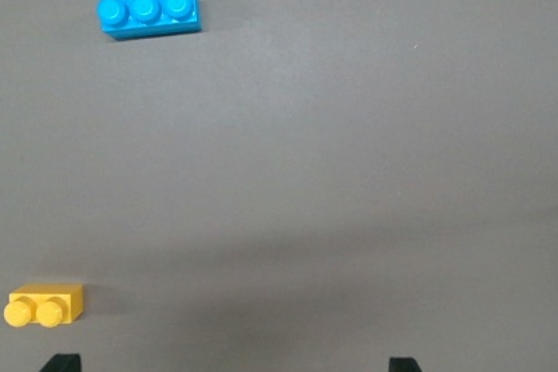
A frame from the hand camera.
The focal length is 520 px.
The longest visible dimension of the yellow block located at (50, 305) is 7.3 cm.
The longer blue block located at (149, 12) sits 49.1 cm from the camera.
